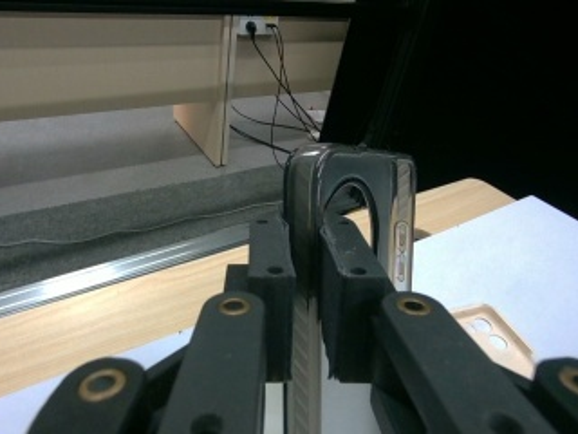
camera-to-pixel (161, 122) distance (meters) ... 2.158
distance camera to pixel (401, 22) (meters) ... 1.349
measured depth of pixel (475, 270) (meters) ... 0.486
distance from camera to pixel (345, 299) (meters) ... 0.079
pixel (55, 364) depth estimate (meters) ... 0.330
